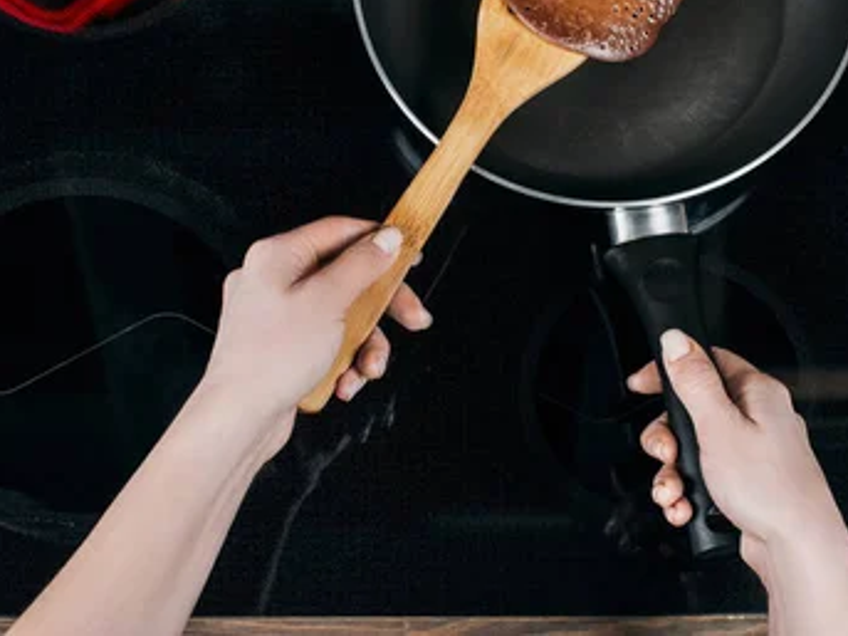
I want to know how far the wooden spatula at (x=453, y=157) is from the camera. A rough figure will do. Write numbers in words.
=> ninety-one centimetres
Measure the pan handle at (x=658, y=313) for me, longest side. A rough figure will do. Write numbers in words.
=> sixteen centimetres
